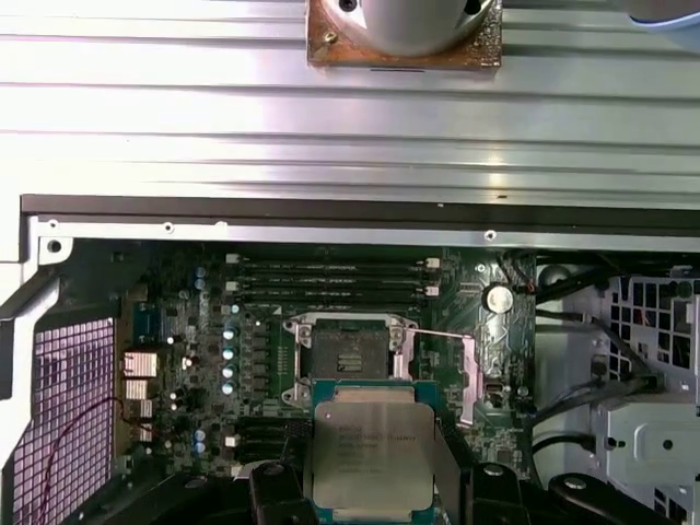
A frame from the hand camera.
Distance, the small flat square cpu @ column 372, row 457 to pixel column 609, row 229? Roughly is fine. 0.14 meters.
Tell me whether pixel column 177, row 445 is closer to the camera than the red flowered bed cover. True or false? I can't tell, because I don't see any red flowered bed cover.
